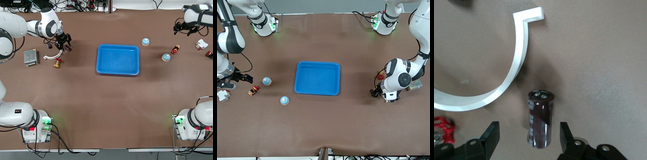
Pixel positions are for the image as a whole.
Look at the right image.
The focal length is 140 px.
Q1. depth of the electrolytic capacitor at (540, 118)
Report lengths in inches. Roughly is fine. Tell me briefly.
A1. From the viewpoint of this photo, the electrolytic capacitor at (540, 118) is 6 in away.

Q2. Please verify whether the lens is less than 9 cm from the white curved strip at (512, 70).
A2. No

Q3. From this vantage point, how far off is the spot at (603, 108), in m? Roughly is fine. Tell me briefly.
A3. Seen from the camera, the spot at (603, 108) lies at a depth of 0.17 m.

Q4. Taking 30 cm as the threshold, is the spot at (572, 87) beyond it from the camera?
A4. No

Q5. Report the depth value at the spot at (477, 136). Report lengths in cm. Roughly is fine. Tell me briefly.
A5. From the lens, the spot at (477, 136) is about 20 cm away.

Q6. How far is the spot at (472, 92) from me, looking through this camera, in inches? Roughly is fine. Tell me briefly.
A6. From where the picture was taken, the spot at (472, 92) is about 7 in away.

